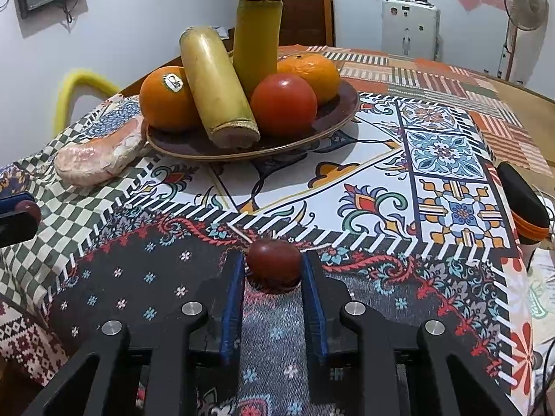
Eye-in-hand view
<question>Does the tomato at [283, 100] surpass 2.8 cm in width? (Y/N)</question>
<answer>Y</answer>
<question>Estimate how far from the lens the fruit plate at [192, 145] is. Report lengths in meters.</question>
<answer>about 0.207 m</answer>
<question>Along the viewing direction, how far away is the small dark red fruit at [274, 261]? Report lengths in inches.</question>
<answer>about 4.5 in</answer>
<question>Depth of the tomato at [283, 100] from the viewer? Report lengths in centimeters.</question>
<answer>about 17.0 cm</answer>
